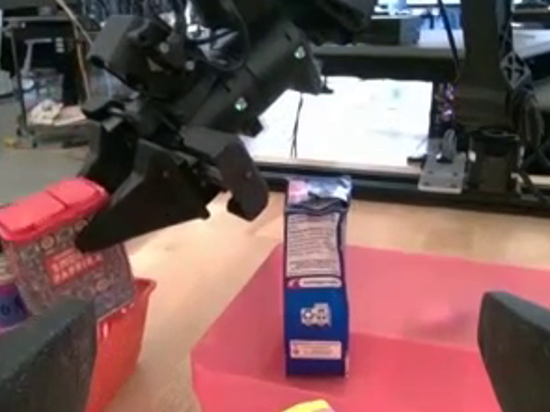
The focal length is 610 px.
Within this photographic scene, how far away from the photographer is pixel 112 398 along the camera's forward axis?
386 millimetres

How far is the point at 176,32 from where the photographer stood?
1.158 ft

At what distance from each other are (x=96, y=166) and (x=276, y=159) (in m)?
0.504

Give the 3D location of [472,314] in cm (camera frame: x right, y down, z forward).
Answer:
(13.8, 7.6, 43.7)

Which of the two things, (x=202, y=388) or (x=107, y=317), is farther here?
(x=107, y=317)

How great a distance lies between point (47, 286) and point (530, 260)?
45.9 cm

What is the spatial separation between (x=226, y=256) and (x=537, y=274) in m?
0.294

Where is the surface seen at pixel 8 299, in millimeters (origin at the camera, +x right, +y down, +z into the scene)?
(-171, 60, 373)

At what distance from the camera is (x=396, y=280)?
0.446m

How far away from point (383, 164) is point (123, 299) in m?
0.535

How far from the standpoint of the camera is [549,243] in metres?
0.643

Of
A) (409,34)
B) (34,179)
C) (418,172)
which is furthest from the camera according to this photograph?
(34,179)

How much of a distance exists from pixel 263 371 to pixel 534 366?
0.330 meters

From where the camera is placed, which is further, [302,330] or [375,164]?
[375,164]

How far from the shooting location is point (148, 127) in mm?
368

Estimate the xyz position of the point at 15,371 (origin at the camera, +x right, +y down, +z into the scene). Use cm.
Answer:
(-3.3, 2.1, 7.3)

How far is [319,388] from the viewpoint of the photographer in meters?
0.399

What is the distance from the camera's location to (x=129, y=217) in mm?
353

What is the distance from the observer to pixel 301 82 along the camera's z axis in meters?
0.431

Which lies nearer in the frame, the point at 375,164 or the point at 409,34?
the point at 375,164

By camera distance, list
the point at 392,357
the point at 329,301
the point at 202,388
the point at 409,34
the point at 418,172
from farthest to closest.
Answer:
the point at 409,34 > the point at 418,172 > the point at 392,357 > the point at 329,301 > the point at 202,388

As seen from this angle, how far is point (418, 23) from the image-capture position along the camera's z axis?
1223 millimetres

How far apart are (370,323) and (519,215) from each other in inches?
13.43
